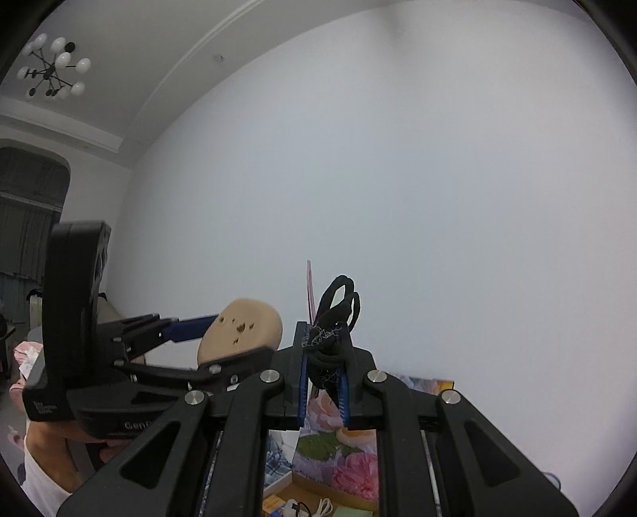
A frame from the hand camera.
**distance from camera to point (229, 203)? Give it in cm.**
About 81.5 cm.

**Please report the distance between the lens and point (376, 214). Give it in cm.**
51.9 cm or so.

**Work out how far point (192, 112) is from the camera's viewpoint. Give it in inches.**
About 52.4 in.

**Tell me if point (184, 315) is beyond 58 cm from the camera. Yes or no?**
Yes.

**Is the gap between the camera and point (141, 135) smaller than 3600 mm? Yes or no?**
Yes.

